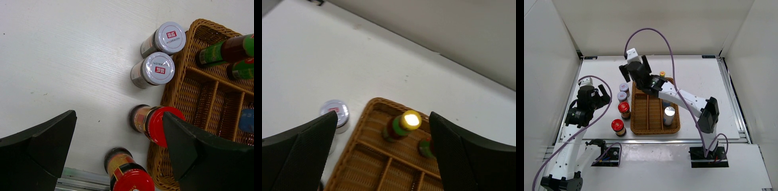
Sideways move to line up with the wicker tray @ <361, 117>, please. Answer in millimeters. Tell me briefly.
Just about 62 millimetres to the left.
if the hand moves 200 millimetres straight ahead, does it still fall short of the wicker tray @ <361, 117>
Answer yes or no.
no
